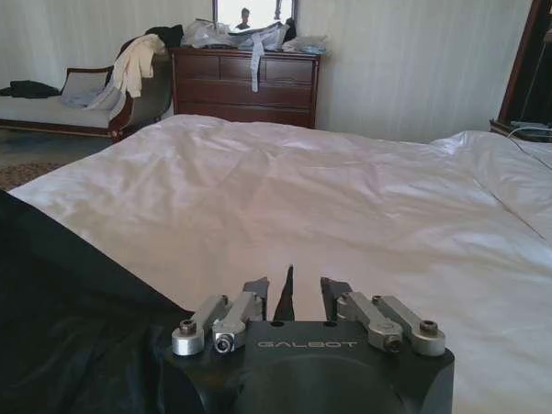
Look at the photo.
the spot at 513,32 camera depth: 9 feet
the spot at 14,251 depth (from camera): 1 foot
the spot at 192,87 range from camera: 9 feet
the spot at 218,76 observed depth: 9 feet
lens-to-spot at 531,21 distance: 9 feet
